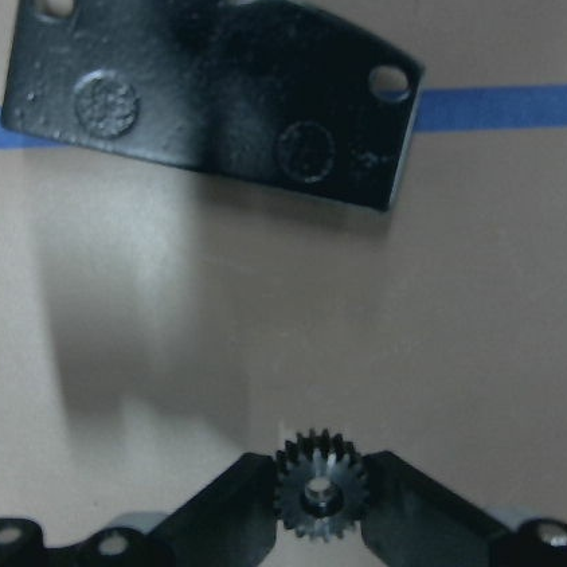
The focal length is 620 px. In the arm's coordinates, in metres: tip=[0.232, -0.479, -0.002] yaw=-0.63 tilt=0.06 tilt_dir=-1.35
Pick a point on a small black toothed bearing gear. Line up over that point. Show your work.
Small black toothed bearing gear: at (320, 500)
Going straight down, the gripper lands at: (311, 459)
Error right in the image: about -0.003 m
Error up in the image: about 0.010 m (as if seen from straight overhead; perspective puts the point's pixel below the landing spot)
Image right, in the arm's axes = (cos(yaw), sin(yaw)) = (cos(-0.63), sin(-0.63)) = (0.808, -0.589)
Image up, in the arm's axes = (-sin(yaw), cos(yaw)) = (0.589, 0.808)
Move = error right * image right + error up * image up = -0.003 * (0.808, -0.589) + 0.010 * (0.589, 0.808) = (0.003, 0.010) m
Goal = tip + move = (0.232, -0.479) + (0.003, 0.010) = (0.235, -0.469) m
Distance to move = sqrt(0.003^2 + 0.010^2) = 0.010 m
Lined up before the move (within 0.02 m)? 0.010 < 0.02, so yes
